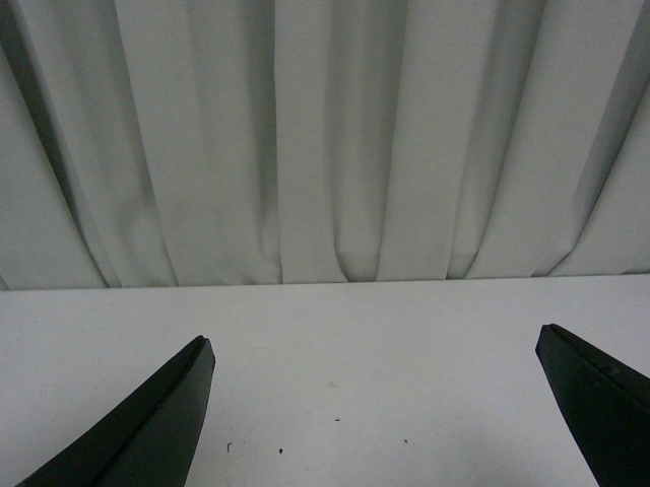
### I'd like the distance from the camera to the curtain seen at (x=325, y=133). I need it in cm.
The depth is 41.8 cm.

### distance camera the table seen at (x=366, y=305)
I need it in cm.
Looks like 52.6 cm.

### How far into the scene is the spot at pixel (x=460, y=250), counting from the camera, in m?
Roughly 0.532 m from the viewpoint.

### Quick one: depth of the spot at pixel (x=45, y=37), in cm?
Somewhere near 37.1 cm.

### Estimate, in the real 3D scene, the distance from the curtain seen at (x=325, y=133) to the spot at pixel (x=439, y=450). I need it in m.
About 0.320 m, straight-line.

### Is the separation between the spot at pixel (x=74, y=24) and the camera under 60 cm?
Yes.

